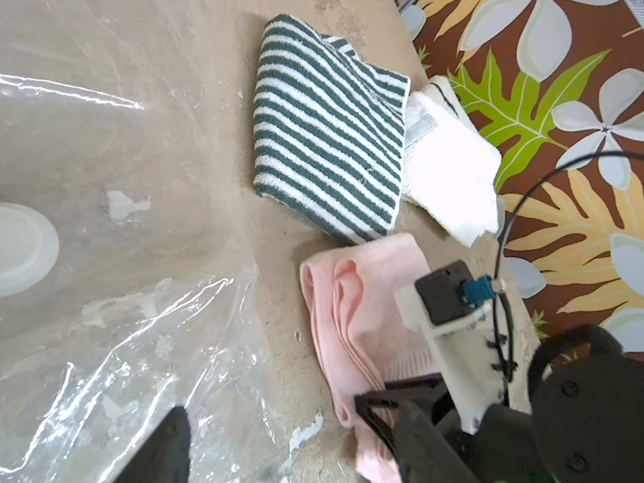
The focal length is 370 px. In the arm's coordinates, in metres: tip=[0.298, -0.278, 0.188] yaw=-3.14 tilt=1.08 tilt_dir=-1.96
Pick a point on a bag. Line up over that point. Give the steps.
Bag: at (5, 67)
Going straight down, the gripper lands at: (131, 426)
Error right in the image ≈ -0.124 m
Error up in the image ≈ 0.203 m
Image right, in the arm's axes = (cos(yaw), sin(yaw)) = (cos(-3.14), sin(-3.14)) = (-1.000, -0.002)
Image up, in the arm's axes = (-sin(yaw), cos(yaw)) = (0.002, -1.000)
Move = error right · image right + error up · image up = -0.124 · (-1.000, -0.002) + 0.203 · (0.002, -1.000) = (0.124, -0.203) m
Goal = tip + move = (0.298, -0.278) + (0.124, -0.203) = (0.422, -0.481) m
Distance to move = √(0.124² + (-0.203)²) = 0.238 m
Lined up before the move (within 0.02 m)? 0.238 ≥ 0.02, so no
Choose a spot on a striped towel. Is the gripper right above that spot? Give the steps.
Striped towel: at (322, 124)
Going straight down, the gripper lands at: (131, 426)
Error right in the image ≈ 0.128 m
Error up in the image ≈ 0.261 m
Image right, in the arm's axes = (cos(yaw), sin(yaw)) = (cos(-3.14), sin(-3.14)) = (-1.000, -0.002)
Image up, in the arm's axes = (-sin(yaw), cos(yaw)) = (0.002, -1.000)
Move = error right · image right + error up · image up = 0.128 · (-1.000, -0.002) + 0.261 · (0.002, -1.000) = (-0.127, -0.261) m
Goal = tip + move = (0.298, -0.278) + (-0.127, -0.261) = (0.171, -0.539) m
Distance to move = √((-0.127)² + (-0.261)²) = 0.290 m
Lined up (within 0.02 m)? 0.290 ≥ 0.02, so no
